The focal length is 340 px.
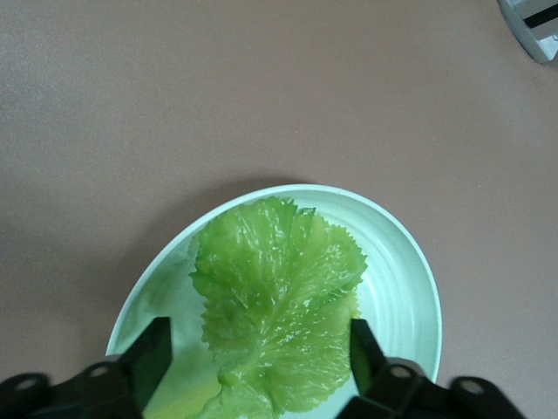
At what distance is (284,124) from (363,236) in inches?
3.25

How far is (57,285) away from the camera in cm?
16.3

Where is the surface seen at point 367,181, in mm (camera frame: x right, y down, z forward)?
(57, -21, 224)

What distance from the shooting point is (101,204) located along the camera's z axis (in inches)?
6.60

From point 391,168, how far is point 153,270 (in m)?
0.17

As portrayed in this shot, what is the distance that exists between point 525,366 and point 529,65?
257mm

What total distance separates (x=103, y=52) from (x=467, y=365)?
32.7 centimetres

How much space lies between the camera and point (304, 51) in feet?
0.66

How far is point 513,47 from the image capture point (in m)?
0.27

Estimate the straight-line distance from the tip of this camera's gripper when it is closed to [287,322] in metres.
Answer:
0.03

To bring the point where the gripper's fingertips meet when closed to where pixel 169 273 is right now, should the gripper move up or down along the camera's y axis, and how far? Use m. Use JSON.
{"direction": "up", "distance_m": 0.032}

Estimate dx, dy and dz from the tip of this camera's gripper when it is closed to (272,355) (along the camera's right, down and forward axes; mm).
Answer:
(5, 17, 24)

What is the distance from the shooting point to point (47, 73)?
15.6 centimetres

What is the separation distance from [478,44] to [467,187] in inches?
4.23

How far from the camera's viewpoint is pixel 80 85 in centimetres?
16.1

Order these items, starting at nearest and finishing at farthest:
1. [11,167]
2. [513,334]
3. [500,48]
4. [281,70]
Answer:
[11,167], [281,70], [500,48], [513,334]

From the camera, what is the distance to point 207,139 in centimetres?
18.5

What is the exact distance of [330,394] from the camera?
8.09 inches

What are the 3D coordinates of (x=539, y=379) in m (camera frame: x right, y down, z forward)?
(0.232, 0.149, 0.302)

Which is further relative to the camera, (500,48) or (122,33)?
(500,48)

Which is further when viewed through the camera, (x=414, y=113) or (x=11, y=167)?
(x=414, y=113)

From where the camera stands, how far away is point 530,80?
276 mm

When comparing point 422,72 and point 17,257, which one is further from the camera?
point 422,72

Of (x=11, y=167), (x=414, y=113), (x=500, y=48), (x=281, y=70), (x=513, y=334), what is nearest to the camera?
(x=11, y=167)

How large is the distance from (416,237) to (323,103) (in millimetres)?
116

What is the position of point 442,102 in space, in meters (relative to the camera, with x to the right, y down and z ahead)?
(0.117, -0.080, 0.244)

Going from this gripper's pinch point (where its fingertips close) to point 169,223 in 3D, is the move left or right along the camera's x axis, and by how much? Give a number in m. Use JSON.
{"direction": "left", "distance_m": 0.050}
